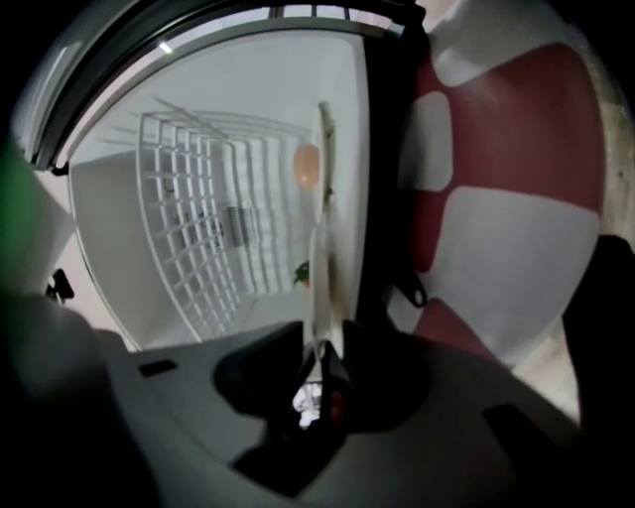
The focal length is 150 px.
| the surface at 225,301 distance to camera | 26.2 cm |
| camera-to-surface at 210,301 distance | 21.5 cm |
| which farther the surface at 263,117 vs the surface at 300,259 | the surface at 300,259 |
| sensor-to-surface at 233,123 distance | 15.8 cm |
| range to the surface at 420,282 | 10.7 cm |
